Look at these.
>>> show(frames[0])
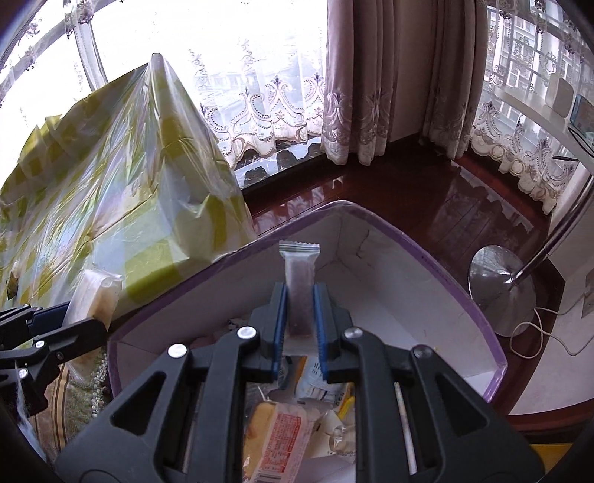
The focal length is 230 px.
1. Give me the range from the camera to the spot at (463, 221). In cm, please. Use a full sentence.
Seen from the camera, the spot at (463, 221) lies at a depth of 100.4 cm.
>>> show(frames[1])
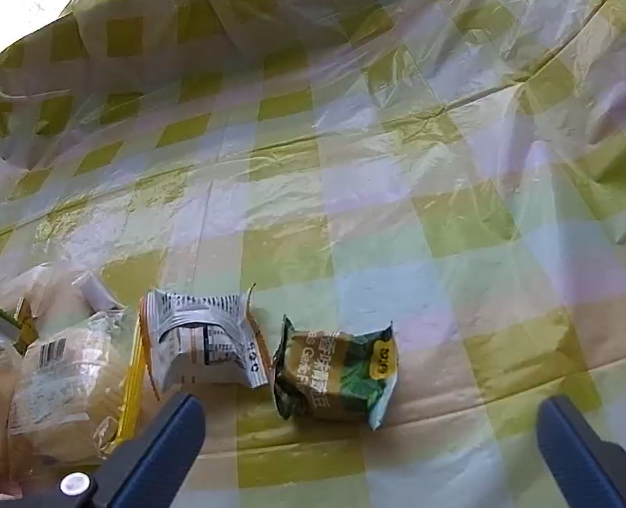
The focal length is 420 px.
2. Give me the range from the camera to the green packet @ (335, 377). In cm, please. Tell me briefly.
The green packet @ (335, 377) sits 17.2 cm from the camera.
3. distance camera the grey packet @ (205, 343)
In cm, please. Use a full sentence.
The distance from the camera to the grey packet @ (205, 343) is 18.4 cm.
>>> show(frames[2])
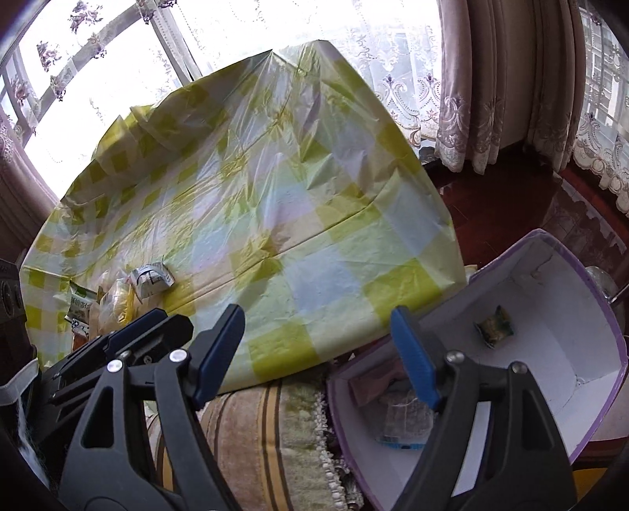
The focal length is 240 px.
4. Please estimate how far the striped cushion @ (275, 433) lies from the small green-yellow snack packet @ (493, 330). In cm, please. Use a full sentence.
The vector from the striped cushion @ (275, 433) to the small green-yellow snack packet @ (493, 330) has a length of 28.1 cm.
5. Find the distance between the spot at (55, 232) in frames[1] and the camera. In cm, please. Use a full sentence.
The spot at (55, 232) in frames[1] is at a depth of 34.5 cm.
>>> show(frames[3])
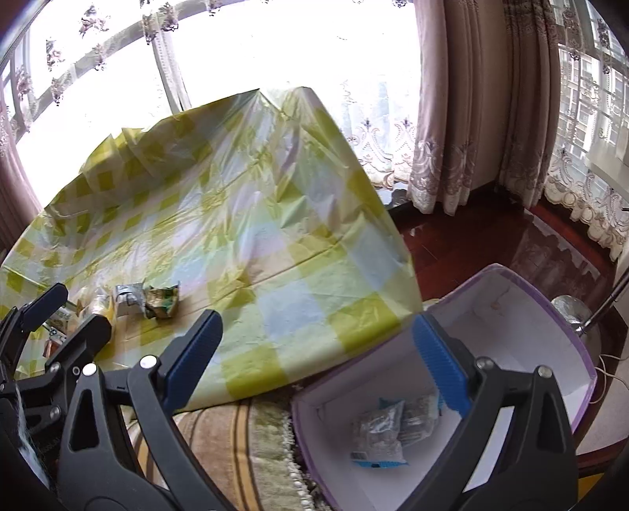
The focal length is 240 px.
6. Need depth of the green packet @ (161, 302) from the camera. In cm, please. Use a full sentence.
From the look of it, the green packet @ (161, 302) is 24.0 cm from the camera.
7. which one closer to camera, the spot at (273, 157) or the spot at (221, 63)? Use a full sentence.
The nearer to the camera, of the spot at (273, 157) and the spot at (221, 63), is the spot at (273, 157).
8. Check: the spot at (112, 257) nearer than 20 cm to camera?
No
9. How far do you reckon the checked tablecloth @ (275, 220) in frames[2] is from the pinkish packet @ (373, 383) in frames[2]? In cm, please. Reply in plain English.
Straight-line distance, the checked tablecloth @ (275, 220) in frames[2] to the pinkish packet @ (373, 383) in frames[2]: 22.4 cm.
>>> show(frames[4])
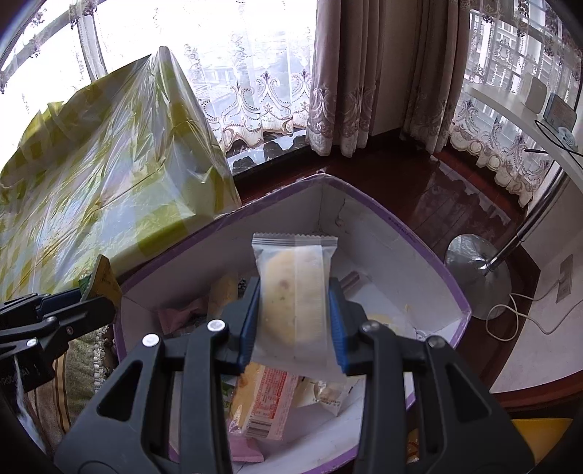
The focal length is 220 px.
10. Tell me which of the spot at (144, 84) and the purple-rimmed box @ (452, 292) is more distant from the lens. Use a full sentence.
Depth comparison of the spot at (144, 84) and the purple-rimmed box @ (452, 292): the farther is the spot at (144, 84).
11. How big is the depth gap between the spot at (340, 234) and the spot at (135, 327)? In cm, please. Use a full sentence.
From the viewpoint, the spot at (340, 234) is farther than the spot at (135, 327) by approximately 13.5 cm.
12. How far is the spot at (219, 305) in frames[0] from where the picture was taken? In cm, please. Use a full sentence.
In camera coordinates, the spot at (219, 305) in frames[0] has a depth of 23.6 cm.
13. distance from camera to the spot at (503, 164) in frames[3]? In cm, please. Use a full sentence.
Seen from the camera, the spot at (503, 164) in frames[3] lies at a depth of 112.5 cm.
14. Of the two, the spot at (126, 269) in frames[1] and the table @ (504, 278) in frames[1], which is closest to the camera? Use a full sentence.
When the spot at (126, 269) in frames[1] and the table @ (504, 278) in frames[1] are compared by distance to the camera, the closer is the table @ (504, 278) in frames[1].
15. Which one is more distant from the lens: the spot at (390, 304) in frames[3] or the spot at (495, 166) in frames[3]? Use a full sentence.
Of the spot at (390, 304) in frames[3] and the spot at (495, 166) in frames[3], the one sitting further away is the spot at (495, 166) in frames[3].
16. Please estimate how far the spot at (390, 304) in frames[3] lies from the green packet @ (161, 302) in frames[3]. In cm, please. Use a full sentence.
The green packet @ (161, 302) in frames[3] lies at a distance from the spot at (390, 304) in frames[3] of about 25.8 cm.
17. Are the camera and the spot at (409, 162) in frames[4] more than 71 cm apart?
Yes
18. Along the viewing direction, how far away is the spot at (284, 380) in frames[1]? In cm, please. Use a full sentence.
The distance between the lens and the spot at (284, 380) in frames[1] is 17.3 cm.
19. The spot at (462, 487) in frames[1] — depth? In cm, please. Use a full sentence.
The depth of the spot at (462, 487) in frames[1] is 14.2 cm.
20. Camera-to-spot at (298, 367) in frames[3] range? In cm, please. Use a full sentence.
Looking through the camera, the spot at (298, 367) in frames[3] is about 19.1 cm away.
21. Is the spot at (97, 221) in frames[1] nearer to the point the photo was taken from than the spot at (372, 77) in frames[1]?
Yes
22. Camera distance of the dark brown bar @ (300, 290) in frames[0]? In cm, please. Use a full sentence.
The image puts the dark brown bar @ (300, 290) in frames[0] at a depth of 11.7 cm.
